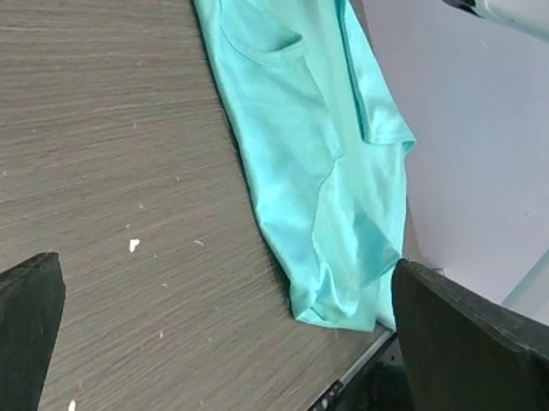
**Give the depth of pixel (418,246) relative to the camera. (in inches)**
Relative to the camera, pixel (418,246) sits at a depth of 32.1 inches.

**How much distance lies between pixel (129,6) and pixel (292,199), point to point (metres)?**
In the real scene, pixel (129,6) and pixel (292,199) are separated by 0.219 metres, point to point.

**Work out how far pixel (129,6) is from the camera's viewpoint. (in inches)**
From the viewpoint of this photo, pixel (129,6) is 15.4 inches away.

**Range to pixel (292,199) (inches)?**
Measured from the camera, pixel (292,199) is 20.3 inches away.

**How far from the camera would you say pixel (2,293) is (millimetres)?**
In this image, the depth of pixel (2,293) is roughly 108 millimetres.

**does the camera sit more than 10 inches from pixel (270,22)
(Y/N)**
Y

